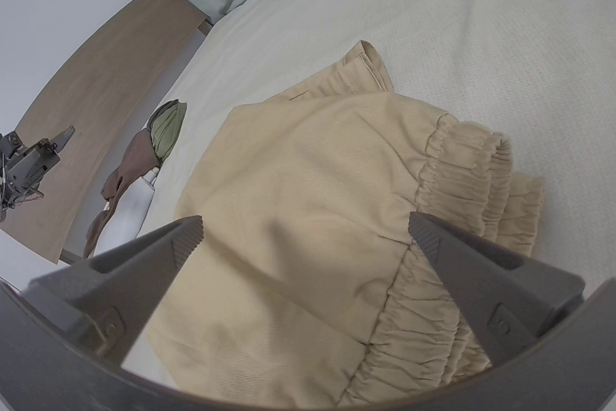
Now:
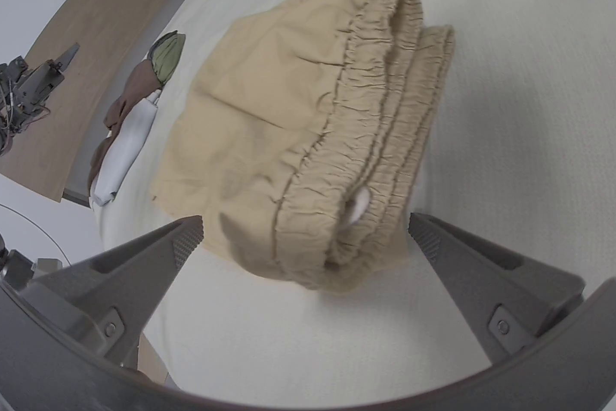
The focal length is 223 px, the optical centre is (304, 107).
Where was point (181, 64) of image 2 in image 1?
[180, 141]
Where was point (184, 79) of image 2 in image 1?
[182, 163]
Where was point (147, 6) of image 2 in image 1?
[152, 67]
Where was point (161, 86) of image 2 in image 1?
[159, 164]
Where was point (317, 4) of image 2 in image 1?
[340, 122]
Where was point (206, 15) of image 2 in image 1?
[208, 84]
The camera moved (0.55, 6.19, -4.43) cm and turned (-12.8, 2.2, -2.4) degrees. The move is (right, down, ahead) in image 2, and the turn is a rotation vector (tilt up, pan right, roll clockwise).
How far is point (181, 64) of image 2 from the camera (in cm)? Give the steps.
Match in image 1: (180, 141)
Lens distortion: too large to triangulate
Estimated depth ≈ 46.8 cm
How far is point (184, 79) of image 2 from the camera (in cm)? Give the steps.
Match in image 1: (182, 163)
Lens distortion: too large to triangulate
Estimated depth ≈ 40.3 cm
